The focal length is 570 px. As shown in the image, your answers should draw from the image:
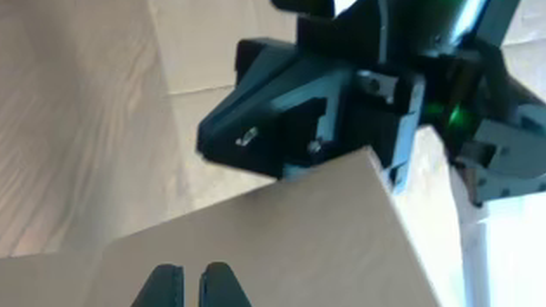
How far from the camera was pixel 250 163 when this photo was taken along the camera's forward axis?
0.259 metres

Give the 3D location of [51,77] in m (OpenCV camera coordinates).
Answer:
(-0.194, -0.066, 0.467)

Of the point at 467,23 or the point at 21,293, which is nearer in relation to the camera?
the point at 21,293

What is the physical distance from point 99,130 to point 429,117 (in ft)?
1.148

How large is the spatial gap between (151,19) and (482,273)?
664 mm

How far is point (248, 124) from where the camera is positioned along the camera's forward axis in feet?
0.825

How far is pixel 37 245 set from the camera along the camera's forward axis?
40.9 centimetres

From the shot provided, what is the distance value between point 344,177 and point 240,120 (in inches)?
1.96

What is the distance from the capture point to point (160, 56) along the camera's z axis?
0.935 m

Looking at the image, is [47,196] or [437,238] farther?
[437,238]

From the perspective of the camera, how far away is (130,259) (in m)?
0.229

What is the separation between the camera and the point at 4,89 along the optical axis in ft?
1.245

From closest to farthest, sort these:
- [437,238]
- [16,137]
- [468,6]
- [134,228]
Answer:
[468,6]
[16,137]
[134,228]
[437,238]

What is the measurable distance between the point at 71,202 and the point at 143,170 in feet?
0.817

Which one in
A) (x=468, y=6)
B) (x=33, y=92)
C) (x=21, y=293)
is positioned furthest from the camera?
(x=33, y=92)

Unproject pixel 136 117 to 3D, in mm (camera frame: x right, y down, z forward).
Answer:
(-183, -48, 733)

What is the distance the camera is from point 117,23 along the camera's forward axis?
69.1 centimetres

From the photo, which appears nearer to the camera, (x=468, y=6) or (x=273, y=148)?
(x=273, y=148)

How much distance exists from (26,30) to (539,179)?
1.257 feet

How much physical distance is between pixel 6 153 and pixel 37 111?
0.067 m

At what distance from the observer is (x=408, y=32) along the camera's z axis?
33.9cm

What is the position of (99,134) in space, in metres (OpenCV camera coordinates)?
(-0.184, -0.020, 0.579)

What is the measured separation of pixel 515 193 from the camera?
15.11 inches
